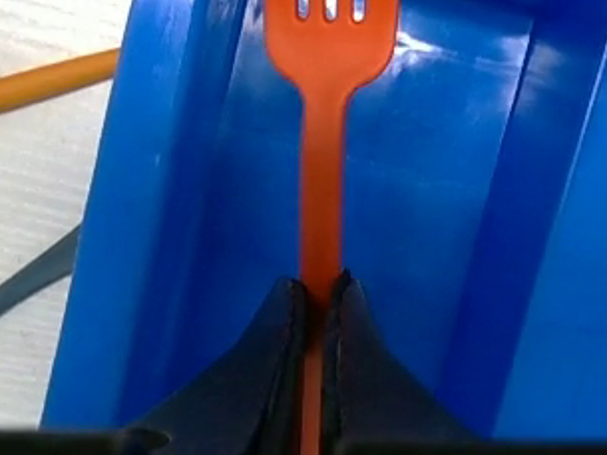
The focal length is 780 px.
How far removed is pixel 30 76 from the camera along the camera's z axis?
21.4cm

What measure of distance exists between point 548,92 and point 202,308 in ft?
0.362

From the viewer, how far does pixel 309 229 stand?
0.138m

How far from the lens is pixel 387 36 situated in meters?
0.130

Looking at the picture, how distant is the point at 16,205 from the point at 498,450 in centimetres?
20.9

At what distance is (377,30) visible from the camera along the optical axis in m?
0.130

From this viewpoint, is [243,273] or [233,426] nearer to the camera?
[233,426]

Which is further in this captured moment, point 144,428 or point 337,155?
point 337,155

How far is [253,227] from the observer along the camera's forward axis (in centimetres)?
21.9

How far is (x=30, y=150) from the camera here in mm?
221

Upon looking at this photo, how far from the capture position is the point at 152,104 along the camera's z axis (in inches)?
5.43

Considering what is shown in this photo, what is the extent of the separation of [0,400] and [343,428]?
0.590ft

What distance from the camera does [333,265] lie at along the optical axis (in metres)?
0.140

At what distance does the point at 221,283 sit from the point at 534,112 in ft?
0.318

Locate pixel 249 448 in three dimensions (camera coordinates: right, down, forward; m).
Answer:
(-0.005, 0.020, 0.072)

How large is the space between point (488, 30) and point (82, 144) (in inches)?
4.62

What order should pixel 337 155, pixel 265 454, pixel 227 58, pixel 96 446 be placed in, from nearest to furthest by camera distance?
pixel 96 446 < pixel 265 454 < pixel 337 155 < pixel 227 58

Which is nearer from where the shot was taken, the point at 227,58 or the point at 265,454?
the point at 265,454

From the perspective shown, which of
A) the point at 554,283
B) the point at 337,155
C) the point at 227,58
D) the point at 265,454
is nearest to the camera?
the point at 265,454

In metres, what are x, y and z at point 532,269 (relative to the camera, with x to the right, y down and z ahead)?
(0.052, 0.010, 0.176)

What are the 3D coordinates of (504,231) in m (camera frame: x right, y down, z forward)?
(0.052, 0.001, 0.200)

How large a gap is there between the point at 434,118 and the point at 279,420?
0.147m

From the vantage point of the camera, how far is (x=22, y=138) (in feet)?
0.722
